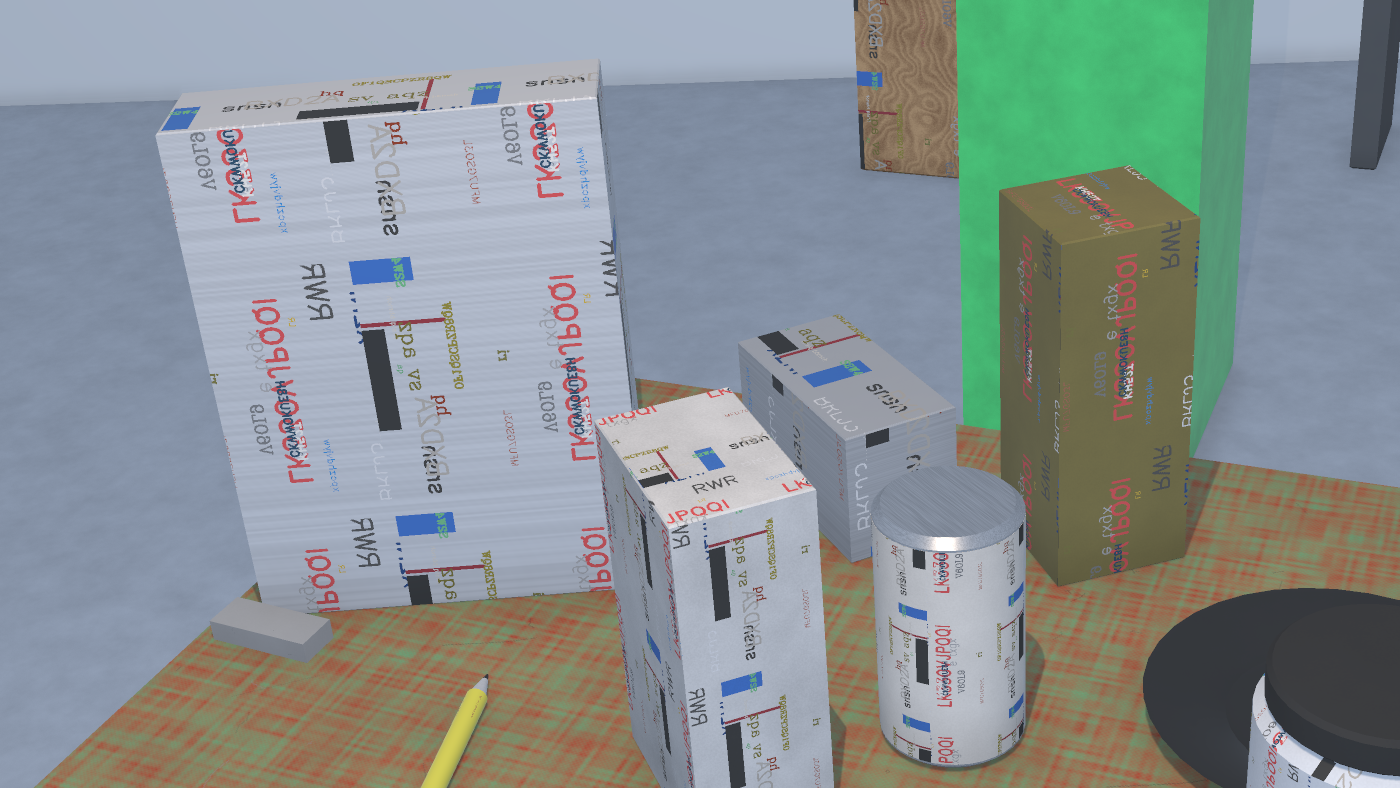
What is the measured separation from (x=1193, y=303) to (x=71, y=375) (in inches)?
87.31

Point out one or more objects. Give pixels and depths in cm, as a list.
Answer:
- box (409, 327): 92.9 cm

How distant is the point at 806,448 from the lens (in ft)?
3.359

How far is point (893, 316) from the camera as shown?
2.768 metres

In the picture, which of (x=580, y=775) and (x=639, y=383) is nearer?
(x=580, y=775)

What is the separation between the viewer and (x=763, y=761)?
804 millimetres

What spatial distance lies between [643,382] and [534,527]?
236 millimetres

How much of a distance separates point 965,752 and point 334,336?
356mm

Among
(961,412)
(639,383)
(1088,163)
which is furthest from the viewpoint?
(961,412)

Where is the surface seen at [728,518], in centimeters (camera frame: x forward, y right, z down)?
(74.5, 1.1, 4.8)

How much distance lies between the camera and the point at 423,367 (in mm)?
940

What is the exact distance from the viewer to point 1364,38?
2.993 meters

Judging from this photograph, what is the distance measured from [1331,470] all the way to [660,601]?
1721 mm

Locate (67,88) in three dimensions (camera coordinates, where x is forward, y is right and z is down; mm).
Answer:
(3884, -1272, -615)

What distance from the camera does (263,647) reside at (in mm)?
979

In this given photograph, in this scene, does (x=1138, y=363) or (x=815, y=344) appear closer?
(x=1138, y=363)

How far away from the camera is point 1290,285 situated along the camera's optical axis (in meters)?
2.754

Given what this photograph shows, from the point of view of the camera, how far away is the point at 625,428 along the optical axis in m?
0.807
